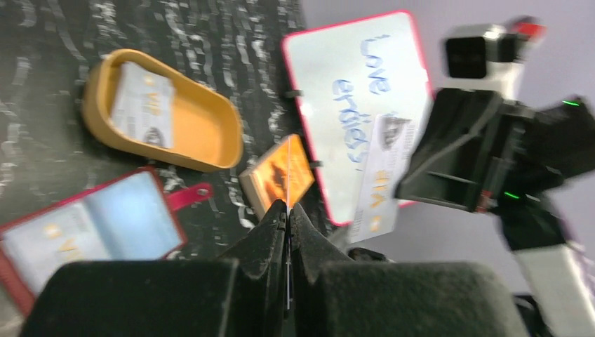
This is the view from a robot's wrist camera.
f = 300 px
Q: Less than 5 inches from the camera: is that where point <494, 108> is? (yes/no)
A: No.
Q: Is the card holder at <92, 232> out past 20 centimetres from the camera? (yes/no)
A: Yes.
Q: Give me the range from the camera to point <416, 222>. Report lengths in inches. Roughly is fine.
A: It's 30 inches away.
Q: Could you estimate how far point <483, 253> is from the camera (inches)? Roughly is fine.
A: 27 inches or so.
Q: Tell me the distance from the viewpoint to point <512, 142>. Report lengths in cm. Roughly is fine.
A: Around 25 centimetres.
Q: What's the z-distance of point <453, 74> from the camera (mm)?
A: Maybe 285 millimetres.
